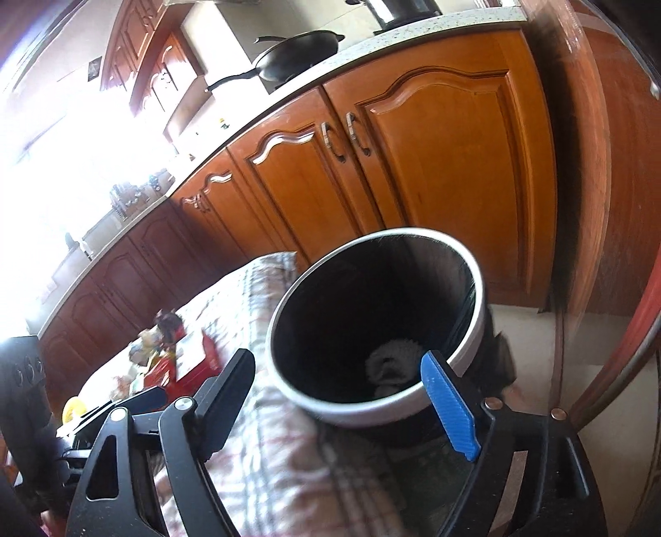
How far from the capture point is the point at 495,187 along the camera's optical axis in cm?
42.8

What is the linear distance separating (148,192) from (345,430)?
2052 millimetres

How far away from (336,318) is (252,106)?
1.09 m

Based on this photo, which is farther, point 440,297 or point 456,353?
point 440,297

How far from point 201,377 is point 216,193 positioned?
96.3cm

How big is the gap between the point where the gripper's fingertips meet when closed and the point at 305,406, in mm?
65

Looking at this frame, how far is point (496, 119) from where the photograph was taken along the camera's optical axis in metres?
0.33

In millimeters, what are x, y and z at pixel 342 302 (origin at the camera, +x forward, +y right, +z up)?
(312, 8, -23)

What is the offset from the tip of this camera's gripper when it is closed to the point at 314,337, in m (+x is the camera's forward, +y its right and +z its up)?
(0.156, -0.026, -0.024)

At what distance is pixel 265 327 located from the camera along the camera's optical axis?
0.905ft

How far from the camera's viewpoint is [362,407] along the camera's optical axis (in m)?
0.14

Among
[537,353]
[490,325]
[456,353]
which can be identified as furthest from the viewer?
[537,353]

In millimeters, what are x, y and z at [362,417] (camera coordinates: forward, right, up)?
(148, 17, -86)

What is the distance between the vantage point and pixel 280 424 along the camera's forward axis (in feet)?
0.58

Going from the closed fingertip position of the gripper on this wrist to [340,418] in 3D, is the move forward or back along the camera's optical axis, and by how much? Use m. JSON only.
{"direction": "forward", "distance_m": 0.026}

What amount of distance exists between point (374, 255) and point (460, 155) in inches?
13.13

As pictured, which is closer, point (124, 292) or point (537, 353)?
point (537, 353)

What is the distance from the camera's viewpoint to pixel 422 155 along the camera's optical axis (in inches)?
18.69

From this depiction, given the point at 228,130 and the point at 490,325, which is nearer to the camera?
the point at 490,325

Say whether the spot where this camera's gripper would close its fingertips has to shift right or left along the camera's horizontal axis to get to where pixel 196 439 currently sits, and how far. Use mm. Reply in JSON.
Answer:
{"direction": "left", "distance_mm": 44}

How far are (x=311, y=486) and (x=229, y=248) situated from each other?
1330 millimetres

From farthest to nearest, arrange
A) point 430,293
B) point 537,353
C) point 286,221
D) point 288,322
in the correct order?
point 286,221 → point 537,353 → point 430,293 → point 288,322

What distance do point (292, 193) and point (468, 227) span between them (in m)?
0.53

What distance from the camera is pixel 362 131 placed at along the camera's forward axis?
49.6 cm

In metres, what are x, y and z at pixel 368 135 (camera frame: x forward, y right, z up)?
(0.498, 0.072, 0.332)

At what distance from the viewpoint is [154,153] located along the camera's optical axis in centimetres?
154.6

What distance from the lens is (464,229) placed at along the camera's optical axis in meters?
0.55
